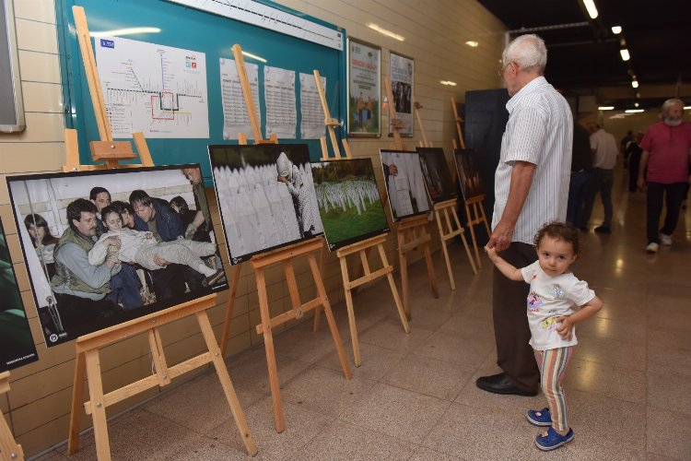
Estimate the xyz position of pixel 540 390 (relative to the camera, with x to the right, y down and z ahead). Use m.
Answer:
(1.01, 0.83, 2.48)

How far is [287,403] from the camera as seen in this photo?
92.8 inches

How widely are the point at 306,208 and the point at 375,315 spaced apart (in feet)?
4.57

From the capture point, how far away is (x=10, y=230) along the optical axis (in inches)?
74.5

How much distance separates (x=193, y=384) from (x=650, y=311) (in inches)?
129

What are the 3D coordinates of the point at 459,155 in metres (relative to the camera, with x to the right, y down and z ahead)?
(1.15, -0.76, 4.86)

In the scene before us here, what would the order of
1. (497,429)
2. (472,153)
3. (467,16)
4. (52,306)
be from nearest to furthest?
1. (52,306)
2. (497,429)
3. (472,153)
4. (467,16)

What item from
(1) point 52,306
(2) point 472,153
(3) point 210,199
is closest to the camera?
(1) point 52,306

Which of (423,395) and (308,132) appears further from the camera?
(308,132)

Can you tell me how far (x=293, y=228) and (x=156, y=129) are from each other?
0.81m

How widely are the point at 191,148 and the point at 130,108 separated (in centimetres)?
38

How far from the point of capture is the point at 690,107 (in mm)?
14055

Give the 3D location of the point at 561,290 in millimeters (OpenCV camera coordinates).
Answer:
(853, 238, 1897)

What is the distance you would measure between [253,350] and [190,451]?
3.28ft

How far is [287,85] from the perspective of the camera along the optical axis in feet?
10.3

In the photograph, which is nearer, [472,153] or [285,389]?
[285,389]

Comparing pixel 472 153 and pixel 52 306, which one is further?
pixel 472 153

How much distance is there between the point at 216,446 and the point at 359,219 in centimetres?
148

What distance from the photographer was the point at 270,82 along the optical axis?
9.80 feet

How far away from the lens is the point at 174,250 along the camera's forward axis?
1.83 metres

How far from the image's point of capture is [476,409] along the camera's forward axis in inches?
90.4

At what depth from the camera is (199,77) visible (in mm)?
2516

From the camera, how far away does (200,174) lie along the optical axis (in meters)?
1.99
